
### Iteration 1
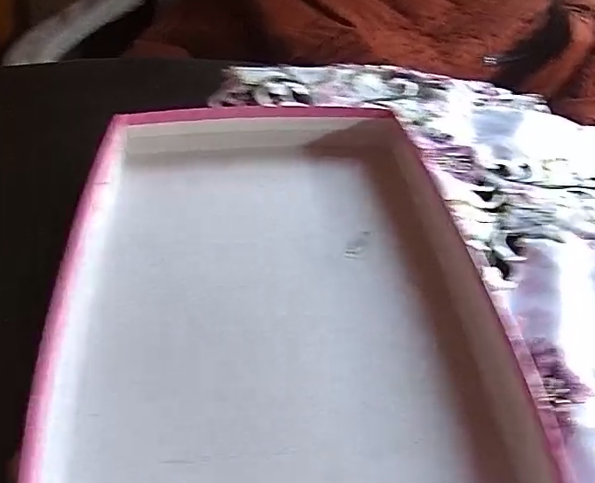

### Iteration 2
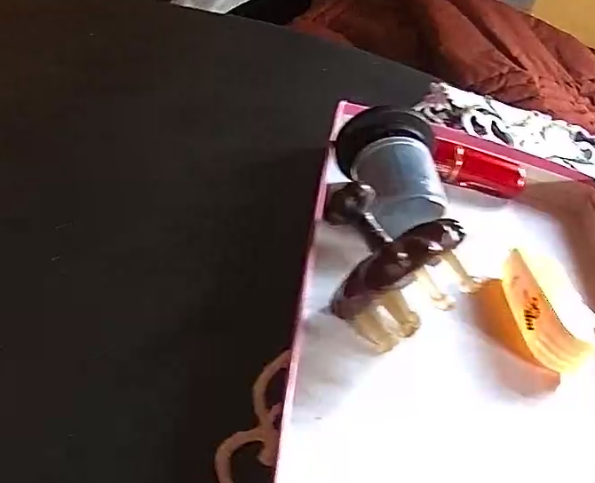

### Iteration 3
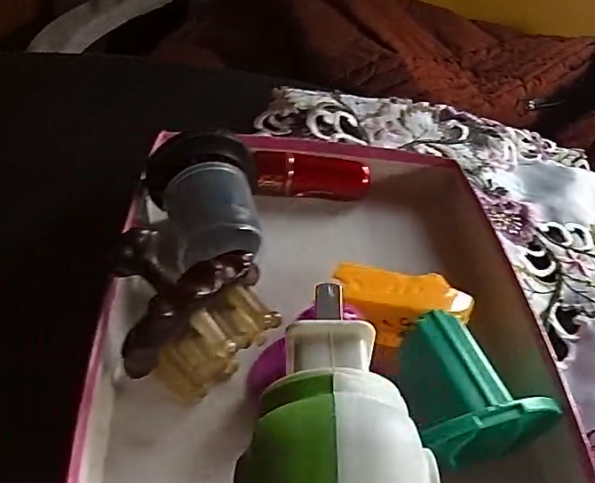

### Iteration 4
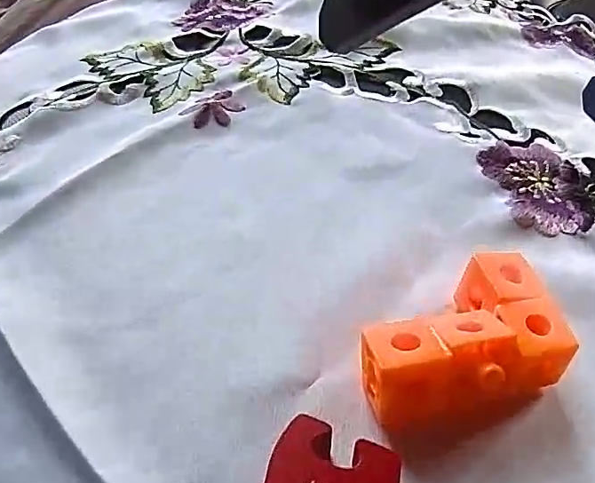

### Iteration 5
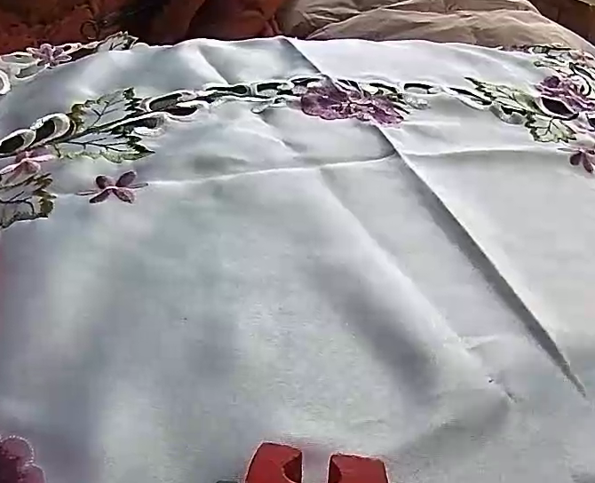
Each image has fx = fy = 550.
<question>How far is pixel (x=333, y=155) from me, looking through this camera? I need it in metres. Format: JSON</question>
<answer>{"result_m": 0.256}</answer>
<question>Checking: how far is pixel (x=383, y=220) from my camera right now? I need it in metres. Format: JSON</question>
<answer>{"result_m": 0.216}</answer>
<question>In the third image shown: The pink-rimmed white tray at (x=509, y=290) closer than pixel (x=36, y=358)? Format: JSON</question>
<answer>{"result": false}</answer>
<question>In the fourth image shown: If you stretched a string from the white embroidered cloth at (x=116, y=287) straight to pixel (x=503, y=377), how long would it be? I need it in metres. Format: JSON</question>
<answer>{"result_m": 0.125}</answer>
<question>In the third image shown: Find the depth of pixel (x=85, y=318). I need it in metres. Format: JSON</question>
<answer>{"result_m": 0.240}</answer>
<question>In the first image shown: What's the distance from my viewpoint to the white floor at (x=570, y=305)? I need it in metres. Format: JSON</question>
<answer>{"result_m": 0.272}</answer>
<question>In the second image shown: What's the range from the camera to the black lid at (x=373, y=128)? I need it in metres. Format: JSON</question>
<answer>{"result_m": 0.283}</answer>
